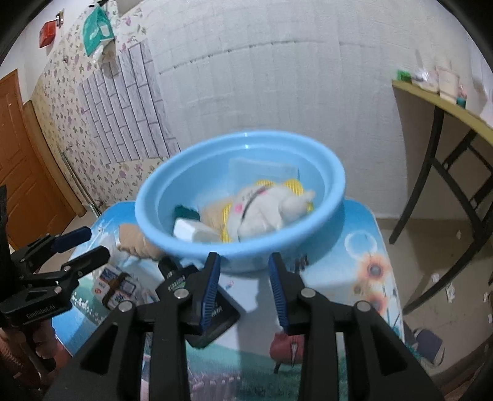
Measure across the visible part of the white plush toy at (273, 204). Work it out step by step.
True size ≈ 8.6 cm
Endpoints: (228, 218), (314, 193)
Size in pixels = √((314 - 228)² + (218 - 193)²) = 90 px
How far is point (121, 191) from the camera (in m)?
1.147
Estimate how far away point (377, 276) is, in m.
0.174
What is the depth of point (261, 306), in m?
0.181
